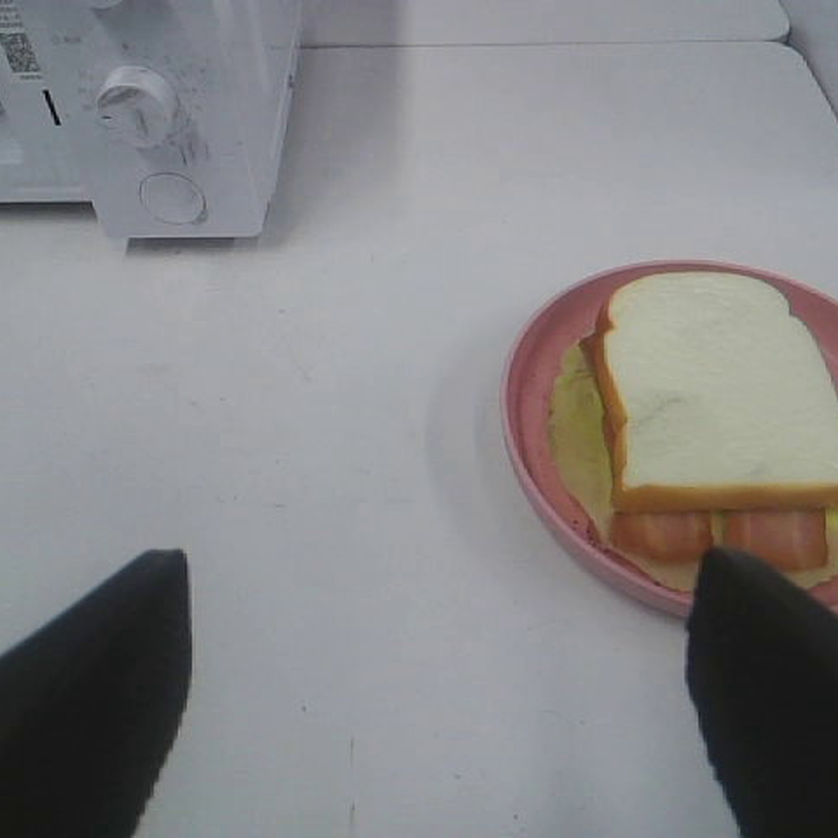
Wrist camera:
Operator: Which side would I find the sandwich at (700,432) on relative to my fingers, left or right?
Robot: Right
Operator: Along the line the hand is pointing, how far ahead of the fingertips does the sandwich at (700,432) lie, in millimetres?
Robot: 245 millimetres
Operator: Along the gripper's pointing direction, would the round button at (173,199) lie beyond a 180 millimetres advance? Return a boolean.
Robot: True
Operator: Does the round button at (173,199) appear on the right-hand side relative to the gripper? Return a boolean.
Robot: False
